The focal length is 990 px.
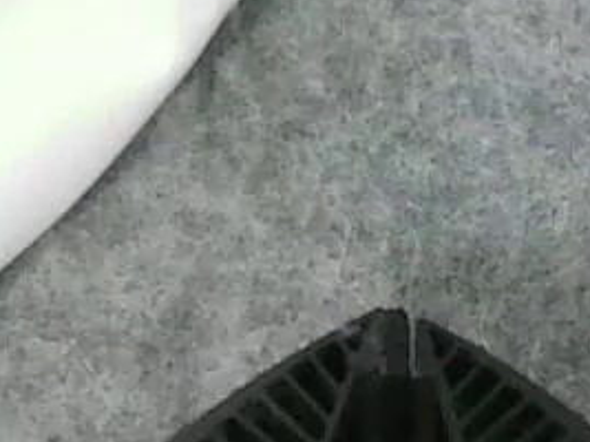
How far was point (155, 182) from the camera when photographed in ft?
0.471

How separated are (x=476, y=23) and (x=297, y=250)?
41 millimetres

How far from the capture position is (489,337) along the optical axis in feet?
0.444

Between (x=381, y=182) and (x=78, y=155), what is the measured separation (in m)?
0.040

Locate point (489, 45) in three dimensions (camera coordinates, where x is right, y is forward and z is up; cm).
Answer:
(2.7, 13.7, 2.5)

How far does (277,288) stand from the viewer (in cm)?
14.0

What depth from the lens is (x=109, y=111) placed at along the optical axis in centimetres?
13.8

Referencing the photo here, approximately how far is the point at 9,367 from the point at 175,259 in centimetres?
2.6

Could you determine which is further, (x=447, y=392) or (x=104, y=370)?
(x=104, y=370)

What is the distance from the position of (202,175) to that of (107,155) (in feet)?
0.041

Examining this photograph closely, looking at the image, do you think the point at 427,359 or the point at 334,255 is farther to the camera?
the point at 334,255

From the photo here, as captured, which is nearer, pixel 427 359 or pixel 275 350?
pixel 427 359

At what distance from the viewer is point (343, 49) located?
141 mm

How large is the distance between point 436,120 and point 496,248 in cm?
2.0

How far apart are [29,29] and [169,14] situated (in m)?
0.018

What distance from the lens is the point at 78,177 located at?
0.141 meters

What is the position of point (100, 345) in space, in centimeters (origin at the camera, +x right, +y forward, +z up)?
(-2.6, 14.4, -1.7)

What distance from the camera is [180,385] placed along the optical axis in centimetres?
14.2

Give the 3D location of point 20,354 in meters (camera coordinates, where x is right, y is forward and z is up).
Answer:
(-0.036, 0.145, -0.018)

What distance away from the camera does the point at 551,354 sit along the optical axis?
13.4 cm

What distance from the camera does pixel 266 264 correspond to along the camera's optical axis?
0.141 m
